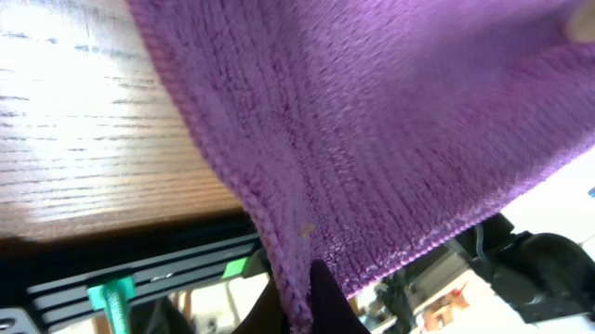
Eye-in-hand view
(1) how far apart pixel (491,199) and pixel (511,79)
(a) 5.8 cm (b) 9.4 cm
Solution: b
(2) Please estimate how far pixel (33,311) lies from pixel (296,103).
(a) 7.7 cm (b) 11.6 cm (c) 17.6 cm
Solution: c
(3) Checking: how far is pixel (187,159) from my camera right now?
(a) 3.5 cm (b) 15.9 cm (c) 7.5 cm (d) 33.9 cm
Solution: b
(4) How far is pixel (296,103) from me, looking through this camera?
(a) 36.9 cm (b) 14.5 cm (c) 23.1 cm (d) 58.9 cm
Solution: b
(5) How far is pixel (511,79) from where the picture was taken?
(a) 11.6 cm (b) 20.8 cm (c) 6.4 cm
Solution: b
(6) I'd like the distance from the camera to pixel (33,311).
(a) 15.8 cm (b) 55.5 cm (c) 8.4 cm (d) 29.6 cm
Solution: a
